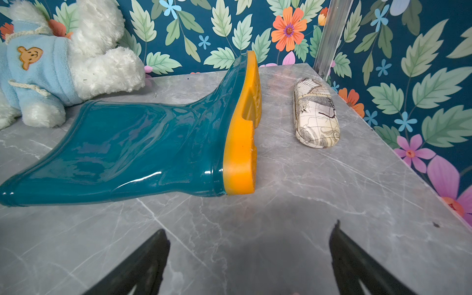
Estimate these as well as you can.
Which object has less sideways clearance from the picture's right border, the sole @ <240, 157> or the boot @ <130, 151>?
(1) the sole
(2) the boot
Answer: (1)
If a sheet slid horizontally across the camera's lens and covered the sole @ <240, 157> before the boot @ <130, 151>, which side did it come in from, right or left?
(1) right
(2) left
Answer: (1)
